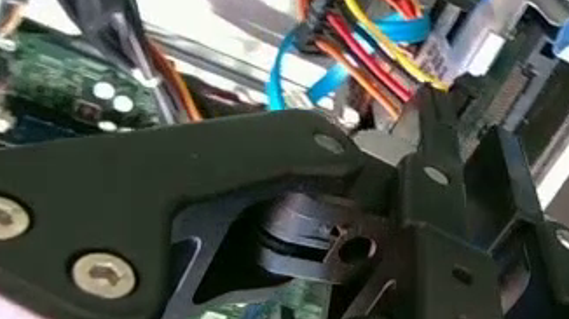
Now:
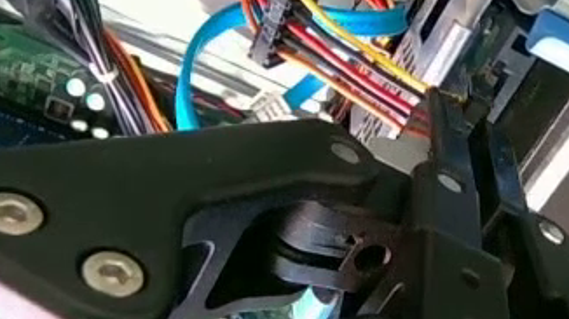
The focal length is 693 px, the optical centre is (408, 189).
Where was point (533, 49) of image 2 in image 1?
[559, 54]
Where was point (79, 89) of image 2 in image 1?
[107, 92]
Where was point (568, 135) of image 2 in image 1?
out of view
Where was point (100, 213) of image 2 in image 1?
on the gripper
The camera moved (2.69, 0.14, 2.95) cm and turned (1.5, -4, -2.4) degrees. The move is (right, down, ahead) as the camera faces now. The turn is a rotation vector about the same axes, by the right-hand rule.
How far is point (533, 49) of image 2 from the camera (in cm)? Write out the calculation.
Match in image 1: (559, 54)
Lens distortion: small
Corrected for the turn = (559, 54) rotated by (-1.5, 4, 2.4) degrees = (615, 78)
Disparity in x = 615 - 533 = 82 px
Pixels from centre = 615 - 408 = 207 px
Depth = (focal length · move right - pixels from centre · move ahead) / disparity = (693 · 2.69 - 207 · 2.95) / 82 = (1864.17 - 610.65) / 82 = 1253.52 / 82 = 15.3 cm
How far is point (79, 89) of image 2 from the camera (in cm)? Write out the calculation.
Match in image 1: (107, 92)
Lens distortion: small
Corrected for the turn = (107, 92) rotated by (-1.5, 4, 2.4) degrees = (168, 102)
Disparity in x = 168 - 79 = 89 px
Pixels from centre = 168 - 408 = -240 px
Depth = (focal length · move right - pixels from centre · move ahead) / disparity = (693 · 2.69 - (-240) · 2.95) / 89 = (1864.17 - (-708)) / 89 = 2572.17 / 89 = 28.9 cm
